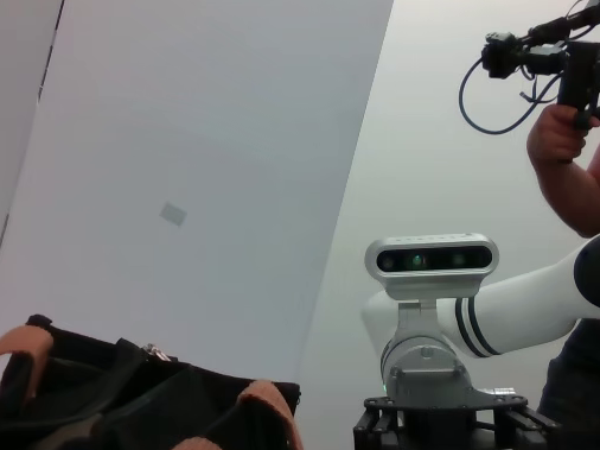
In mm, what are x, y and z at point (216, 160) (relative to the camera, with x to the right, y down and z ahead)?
(-105, -81, 902)

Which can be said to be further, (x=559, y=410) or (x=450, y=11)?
(x=450, y=11)

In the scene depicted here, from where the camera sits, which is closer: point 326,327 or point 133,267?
point 133,267

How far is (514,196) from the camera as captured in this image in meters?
2.077

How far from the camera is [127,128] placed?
89.7 centimetres

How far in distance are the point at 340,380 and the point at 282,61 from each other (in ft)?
4.408

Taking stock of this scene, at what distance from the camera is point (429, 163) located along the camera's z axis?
2.069m

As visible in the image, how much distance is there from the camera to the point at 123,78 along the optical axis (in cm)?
89.7

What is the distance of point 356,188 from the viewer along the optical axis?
2.092 metres

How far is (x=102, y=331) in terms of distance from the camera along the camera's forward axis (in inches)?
35.18

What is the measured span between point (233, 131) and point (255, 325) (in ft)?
0.807

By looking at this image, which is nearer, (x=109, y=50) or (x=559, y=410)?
(x=109, y=50)

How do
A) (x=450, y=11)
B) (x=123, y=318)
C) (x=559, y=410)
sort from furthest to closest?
(x=450, y=11)
(x=559, y=410)
(x=123, y=318)

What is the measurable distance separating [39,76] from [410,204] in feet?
4.421

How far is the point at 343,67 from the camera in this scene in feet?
2.994

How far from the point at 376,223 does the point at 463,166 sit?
292 mm

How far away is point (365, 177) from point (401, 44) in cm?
38.0

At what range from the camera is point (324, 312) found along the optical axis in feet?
6.783

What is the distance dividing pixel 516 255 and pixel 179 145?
56.11 inches

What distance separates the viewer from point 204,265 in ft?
2.951

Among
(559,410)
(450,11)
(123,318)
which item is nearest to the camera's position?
(123,318)

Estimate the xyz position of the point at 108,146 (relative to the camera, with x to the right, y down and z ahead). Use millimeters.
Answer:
(-239, -98, 895)

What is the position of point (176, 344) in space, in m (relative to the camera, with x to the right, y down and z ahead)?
(-0.155, 0.150, 0.896)
